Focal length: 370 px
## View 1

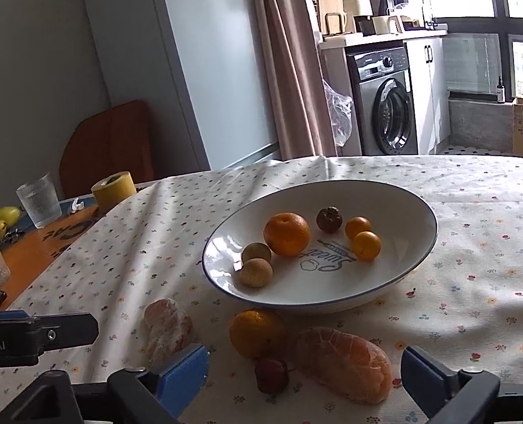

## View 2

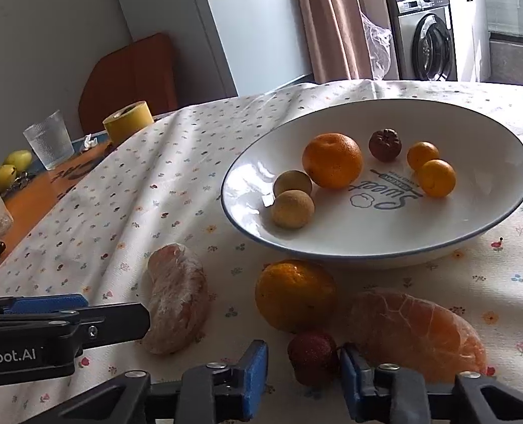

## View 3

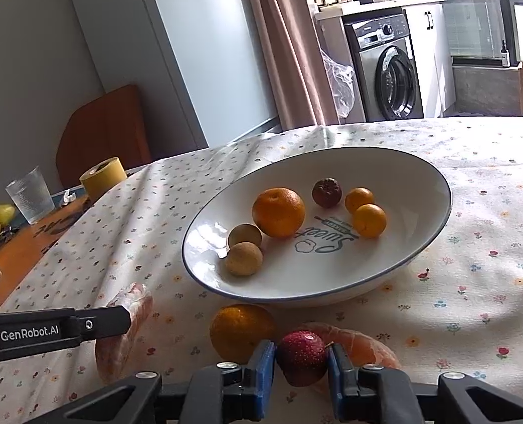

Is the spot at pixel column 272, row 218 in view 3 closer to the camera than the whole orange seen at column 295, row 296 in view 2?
No.
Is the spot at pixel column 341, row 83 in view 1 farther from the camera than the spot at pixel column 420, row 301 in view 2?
Yes.
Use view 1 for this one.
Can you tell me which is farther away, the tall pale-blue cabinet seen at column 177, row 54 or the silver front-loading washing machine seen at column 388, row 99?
The silver front-loading washing machine.
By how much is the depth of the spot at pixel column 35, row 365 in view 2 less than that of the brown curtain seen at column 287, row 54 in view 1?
45.6 inches.
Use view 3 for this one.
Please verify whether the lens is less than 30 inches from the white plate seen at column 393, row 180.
Yes.
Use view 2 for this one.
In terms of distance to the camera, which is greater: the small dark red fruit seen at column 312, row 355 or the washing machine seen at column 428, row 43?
The washing machine.
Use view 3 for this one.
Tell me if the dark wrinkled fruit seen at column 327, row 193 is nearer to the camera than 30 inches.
Yes.
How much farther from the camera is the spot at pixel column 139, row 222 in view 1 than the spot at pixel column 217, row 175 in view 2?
7.8 inches.
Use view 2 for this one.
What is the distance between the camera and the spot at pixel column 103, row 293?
Approx. 10.0 inches.
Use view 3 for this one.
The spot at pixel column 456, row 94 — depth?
Approx. 98.0 inches.
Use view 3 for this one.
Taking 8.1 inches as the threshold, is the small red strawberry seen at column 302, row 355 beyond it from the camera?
No.
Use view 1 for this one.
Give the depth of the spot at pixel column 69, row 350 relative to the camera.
Approx. 12.3 inches.
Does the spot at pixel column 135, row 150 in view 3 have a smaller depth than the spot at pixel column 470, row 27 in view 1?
Yes.
